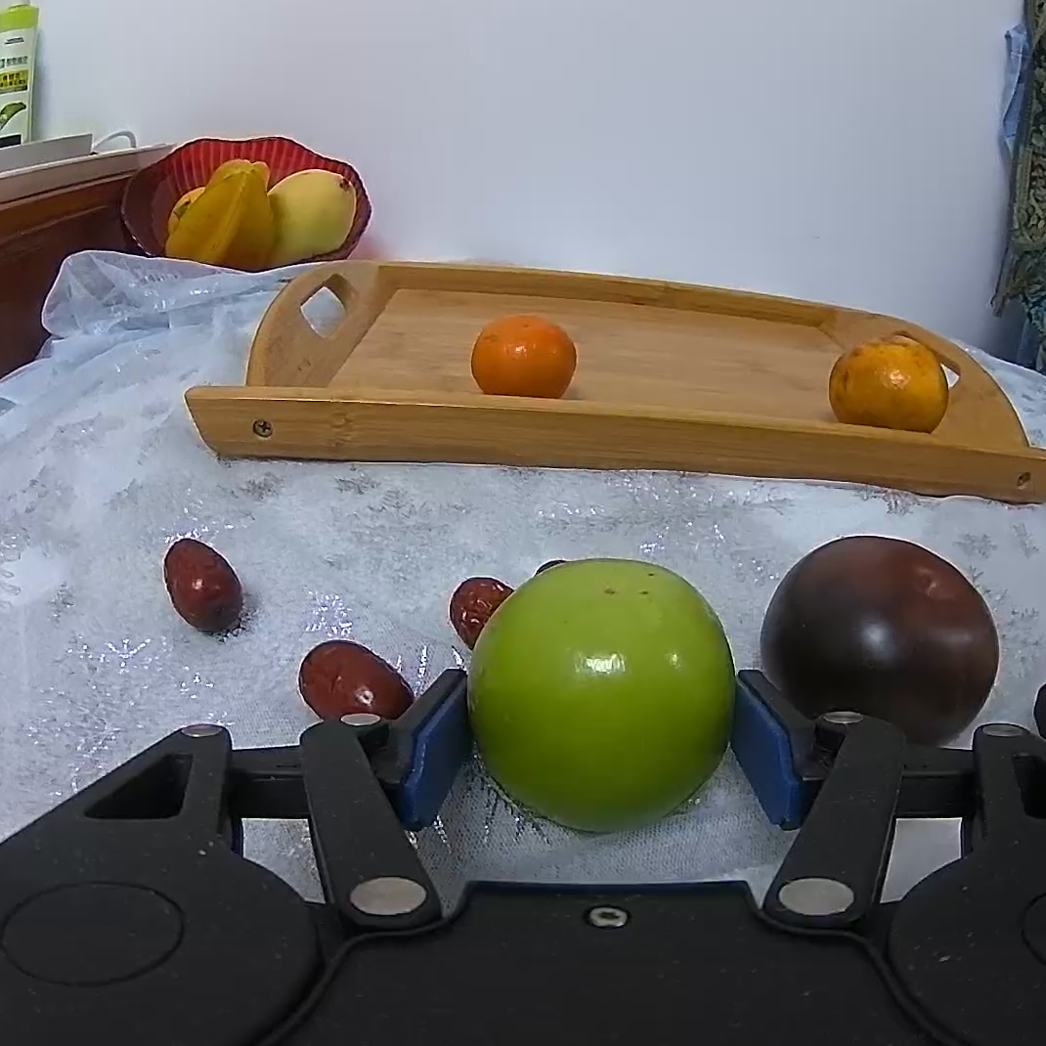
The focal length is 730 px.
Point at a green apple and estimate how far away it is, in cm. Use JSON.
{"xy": [601, 675], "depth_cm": 12.5}
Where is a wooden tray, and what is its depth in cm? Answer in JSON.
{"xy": [688, 375], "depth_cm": 36.6}
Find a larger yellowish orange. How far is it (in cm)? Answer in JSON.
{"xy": [890, 379], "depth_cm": 28.5}
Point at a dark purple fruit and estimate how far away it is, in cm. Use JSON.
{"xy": [873, 627], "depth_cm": 16.5}
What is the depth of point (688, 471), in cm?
27.7
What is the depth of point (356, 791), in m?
0.081
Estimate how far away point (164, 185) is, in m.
0.501
